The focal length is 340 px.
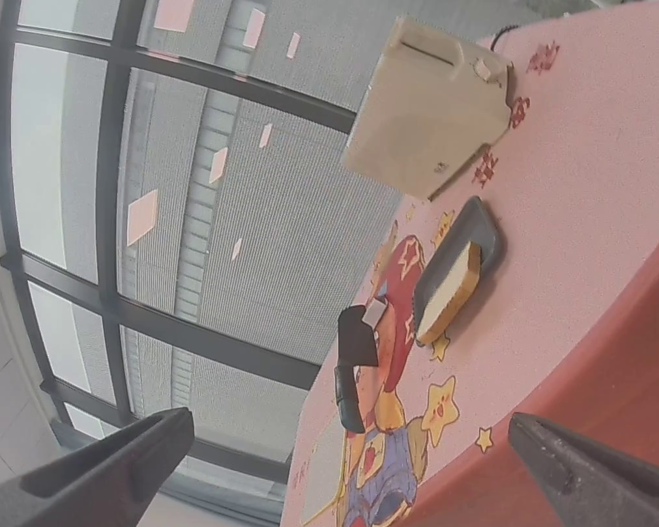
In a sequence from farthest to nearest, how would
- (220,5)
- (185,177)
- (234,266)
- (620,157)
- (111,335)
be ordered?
(111,335) → (234,266) → (185,177) → (220,5) → (620,157)

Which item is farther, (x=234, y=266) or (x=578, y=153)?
(x=234, y=266)

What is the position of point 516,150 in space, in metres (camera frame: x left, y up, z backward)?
(-0.189, 0.114, -0.302)

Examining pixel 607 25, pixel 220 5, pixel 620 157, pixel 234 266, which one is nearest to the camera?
pixel 620 157

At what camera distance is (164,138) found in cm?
146.0

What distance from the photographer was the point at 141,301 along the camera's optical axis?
203.5 cm

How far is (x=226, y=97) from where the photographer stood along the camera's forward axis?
1.335 meters

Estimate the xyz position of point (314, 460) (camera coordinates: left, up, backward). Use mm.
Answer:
(38, -437, -692)

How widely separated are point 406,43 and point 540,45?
15.6cm

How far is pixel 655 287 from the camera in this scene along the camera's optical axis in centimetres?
13.1

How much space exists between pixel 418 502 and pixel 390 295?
1.146ft

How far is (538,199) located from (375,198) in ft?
4.198

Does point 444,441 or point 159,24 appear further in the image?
point 159,24

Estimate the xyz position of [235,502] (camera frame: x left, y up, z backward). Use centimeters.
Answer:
(96.8, -240.1, -295.3)

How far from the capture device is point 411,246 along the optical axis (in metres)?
0.554

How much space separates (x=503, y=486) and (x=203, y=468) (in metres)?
3.612

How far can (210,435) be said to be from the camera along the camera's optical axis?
2753mm

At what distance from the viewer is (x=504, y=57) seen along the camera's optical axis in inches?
14.05

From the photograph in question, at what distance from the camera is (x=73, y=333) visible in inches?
88.15

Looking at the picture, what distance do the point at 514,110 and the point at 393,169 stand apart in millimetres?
188

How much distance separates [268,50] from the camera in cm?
121.3

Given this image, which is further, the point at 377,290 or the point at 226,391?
the point at 226,391

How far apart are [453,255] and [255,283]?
1573mm
